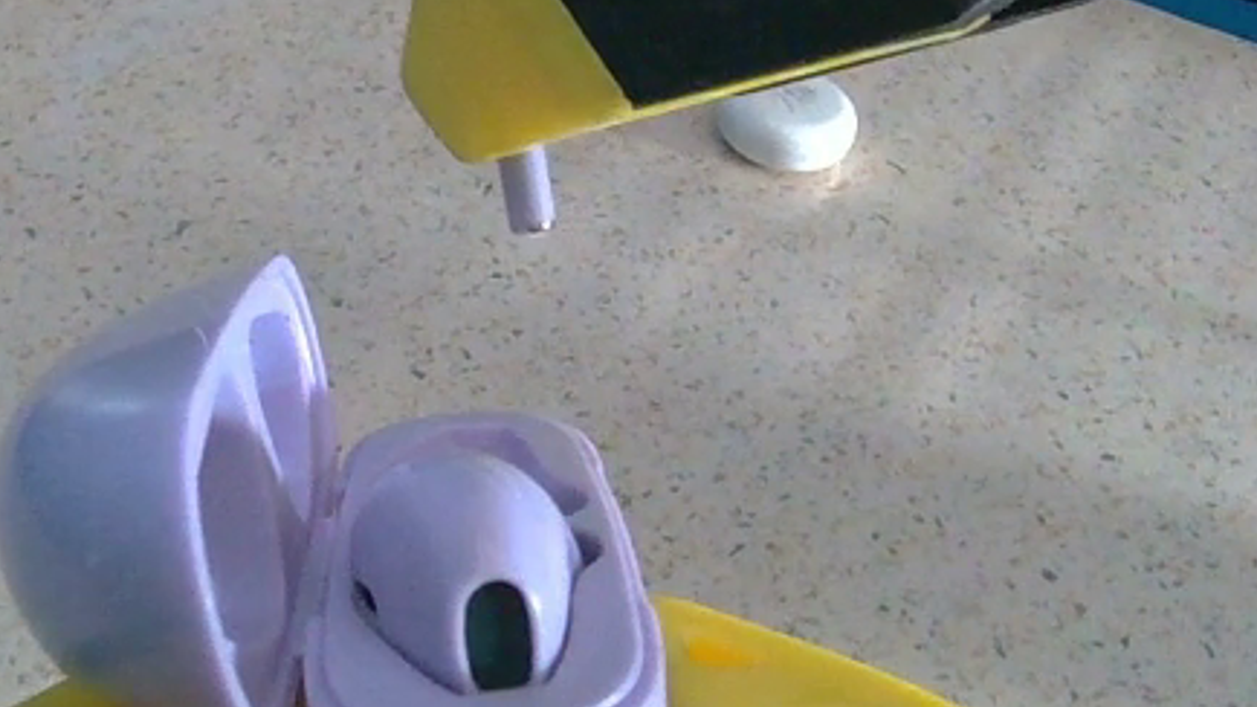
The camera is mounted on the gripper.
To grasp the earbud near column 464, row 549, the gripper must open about 1.3 cm.
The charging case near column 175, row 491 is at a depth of 5.6 cm.
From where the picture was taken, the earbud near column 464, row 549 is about 5.9 cm away.
